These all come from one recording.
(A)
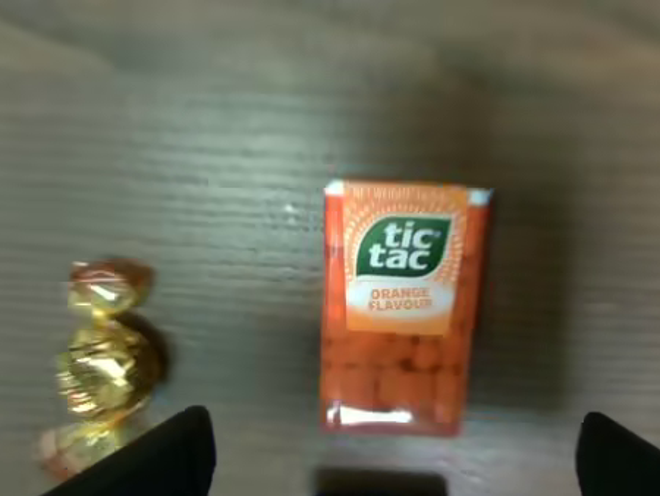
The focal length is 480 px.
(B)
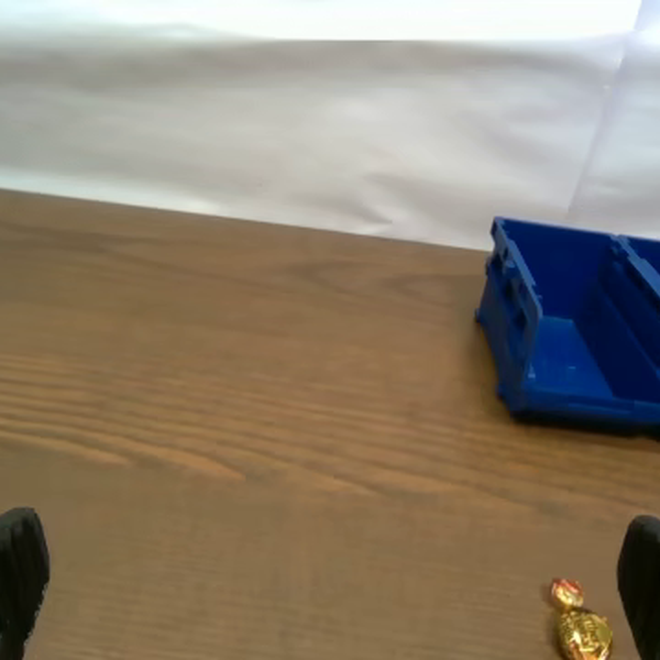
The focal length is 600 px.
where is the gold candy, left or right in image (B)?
Right.
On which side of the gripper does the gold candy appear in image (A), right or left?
Left.
